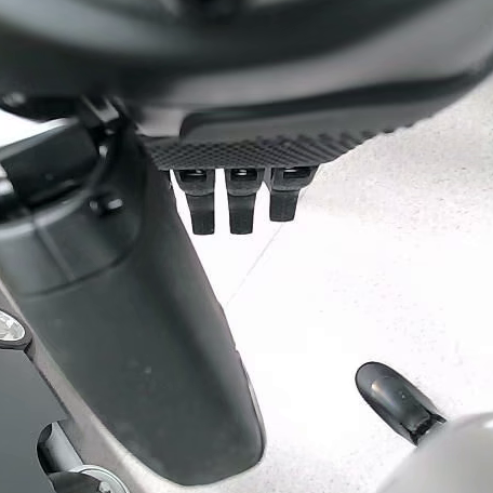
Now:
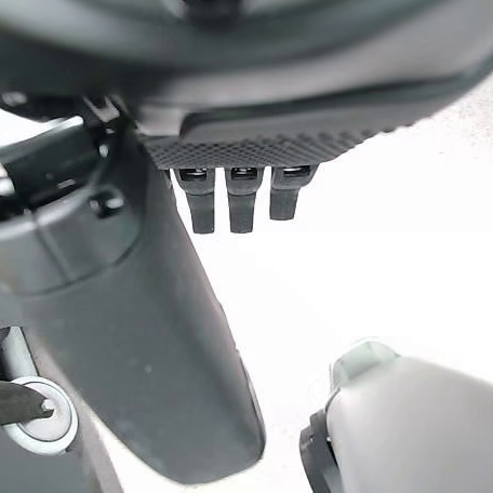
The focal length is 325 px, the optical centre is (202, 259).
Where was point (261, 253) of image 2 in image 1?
[256, 241]
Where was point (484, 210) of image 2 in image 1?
[398, 139]
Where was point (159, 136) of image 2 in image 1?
on the gripper
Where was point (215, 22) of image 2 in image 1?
on the gripper
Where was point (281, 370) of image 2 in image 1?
[312, 319]
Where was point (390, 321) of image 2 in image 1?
[373, 245]
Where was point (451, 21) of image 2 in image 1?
on the gripper
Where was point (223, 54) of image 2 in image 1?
on the gripper
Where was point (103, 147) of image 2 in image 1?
on the gripper
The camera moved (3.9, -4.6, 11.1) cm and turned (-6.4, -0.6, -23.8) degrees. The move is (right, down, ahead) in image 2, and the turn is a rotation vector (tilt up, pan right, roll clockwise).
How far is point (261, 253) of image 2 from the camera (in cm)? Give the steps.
Match in image 1: (256, 241)
Lens distortion: small
Without the rotation = (256, 241) rotated by (6.4, 0.6, 23.8) degrees = (270, 230)
Shift in y = 230 - 253 = -23 px
Pixels from centre = 230 - 259 = -29 px
Depth = (focal length * move down - pixels from centre * move ahead) / shift = (325 * (-4.6) - (-29) * 11.1) / (-23) = (-1495 - (-321.9)) / (-23) = -1173.1 / (-23) = 51.0 cm
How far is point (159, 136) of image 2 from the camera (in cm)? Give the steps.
Match in image 1: it moves with the camera, so can't triangulate
Depth ~ 6.3 cm
